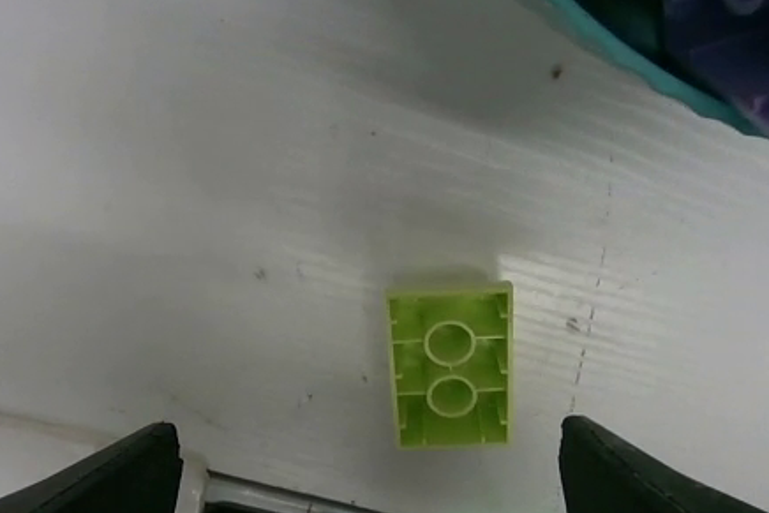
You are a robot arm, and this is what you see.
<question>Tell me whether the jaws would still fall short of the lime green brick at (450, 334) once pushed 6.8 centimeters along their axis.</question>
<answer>no</answer>
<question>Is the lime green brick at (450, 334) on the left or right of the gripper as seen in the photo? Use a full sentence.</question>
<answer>The lime green brick at (450, 334) is positioned to the gripper's right.</answer>
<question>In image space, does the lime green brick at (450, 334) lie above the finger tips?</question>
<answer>Yes.</answer>
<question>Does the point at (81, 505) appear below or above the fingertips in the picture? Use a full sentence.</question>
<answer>The point at (81, 505) appears below the fingertips in the picture.</answer>
